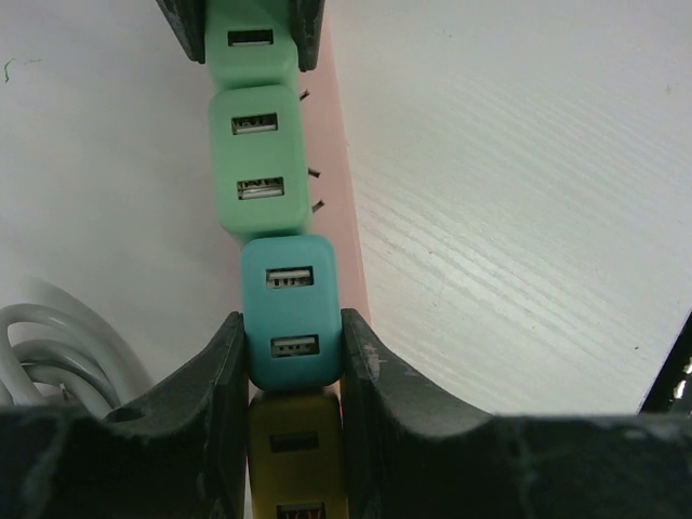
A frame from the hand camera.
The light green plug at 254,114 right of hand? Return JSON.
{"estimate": false}
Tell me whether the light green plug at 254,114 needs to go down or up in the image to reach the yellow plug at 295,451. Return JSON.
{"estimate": "down"}
